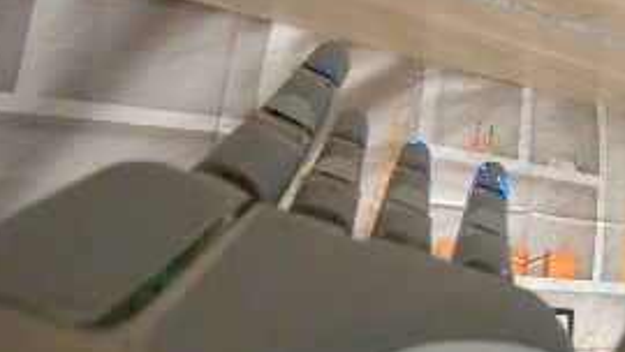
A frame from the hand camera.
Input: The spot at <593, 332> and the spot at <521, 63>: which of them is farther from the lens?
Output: The spot at <593, 332>
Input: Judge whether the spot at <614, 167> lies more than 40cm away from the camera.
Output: Yes
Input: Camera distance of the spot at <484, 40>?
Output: Approx. 56.9cm
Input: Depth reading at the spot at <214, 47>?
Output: Approx. 66.1cm
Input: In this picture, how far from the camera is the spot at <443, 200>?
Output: Approx. 71.4cm
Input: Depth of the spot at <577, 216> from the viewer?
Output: Approx. 77.5cm
